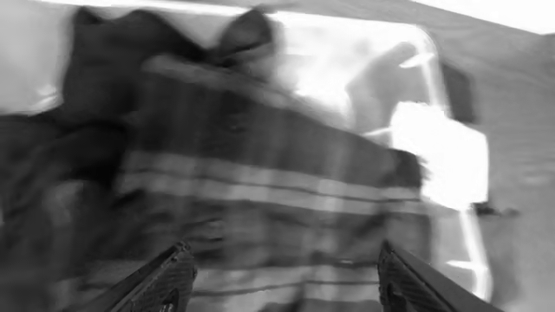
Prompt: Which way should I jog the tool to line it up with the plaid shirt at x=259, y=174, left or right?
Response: Left.

